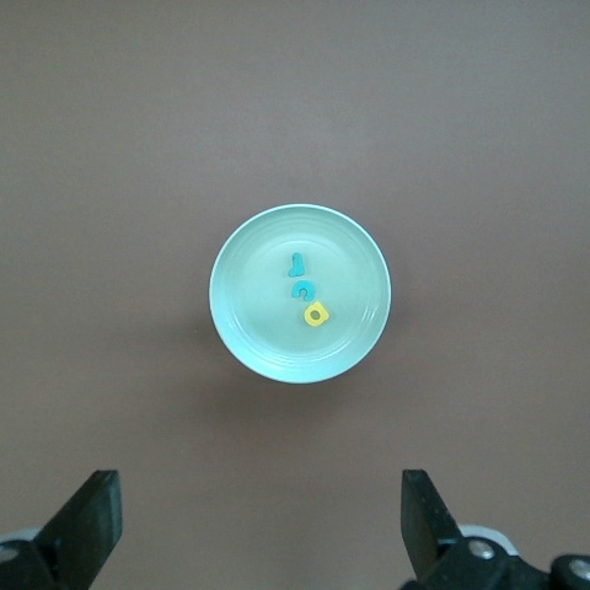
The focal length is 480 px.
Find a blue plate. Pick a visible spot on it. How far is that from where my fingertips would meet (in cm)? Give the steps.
Where the fingertips would meet: at (262, 480), depth ≈ 16.4 cm
Blue plate: at (259, 300), depth ≈ 54.1 cm
Forward = object depth - fingertip depth = 54.1 - 16.4 = 37.7 cm
Right of the fingertips ≈ -2.7 cm
Down from the fingertips ≈ -6.2 cm
Total distance = √(forward² + right² + down²) = √(37.7² + (-2.7)² + (-6.2)²) = 38.3 cm
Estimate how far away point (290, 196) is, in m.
0.526
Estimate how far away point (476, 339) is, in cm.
55.8
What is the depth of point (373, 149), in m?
0.519
